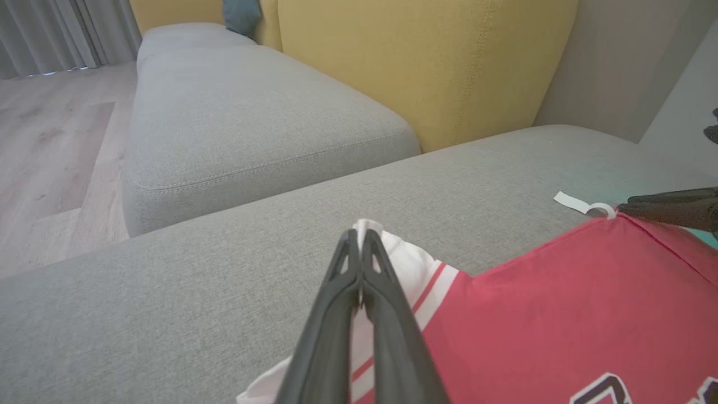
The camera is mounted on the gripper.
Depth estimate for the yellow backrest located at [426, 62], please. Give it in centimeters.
56.3 centimeters
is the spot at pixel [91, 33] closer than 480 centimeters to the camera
Yep
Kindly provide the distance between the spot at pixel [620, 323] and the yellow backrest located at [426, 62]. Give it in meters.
0.549 meters
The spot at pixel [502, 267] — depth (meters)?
0.218 meters
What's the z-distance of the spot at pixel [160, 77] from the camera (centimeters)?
73.6 centimeters
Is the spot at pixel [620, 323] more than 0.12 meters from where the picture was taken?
Yep
